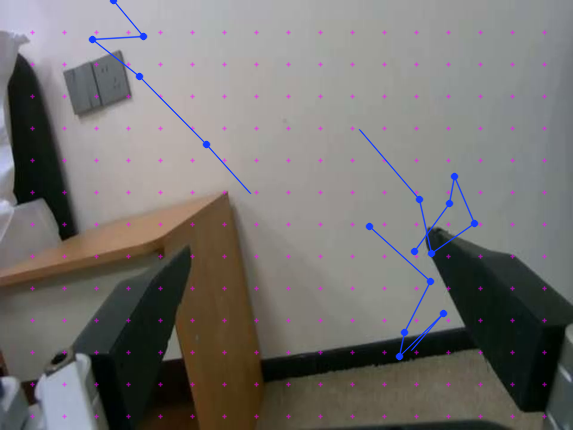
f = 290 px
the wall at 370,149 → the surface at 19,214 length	86.0cm.
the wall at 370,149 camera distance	72.0cm.
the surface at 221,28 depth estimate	71.7cm.
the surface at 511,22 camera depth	63.1cm.
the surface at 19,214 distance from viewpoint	69.4cm.
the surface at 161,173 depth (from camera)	80.0cm.
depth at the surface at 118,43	75.2cm.
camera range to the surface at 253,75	72.6cm.
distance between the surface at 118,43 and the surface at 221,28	27.9cm.
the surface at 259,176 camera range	76.8cm.
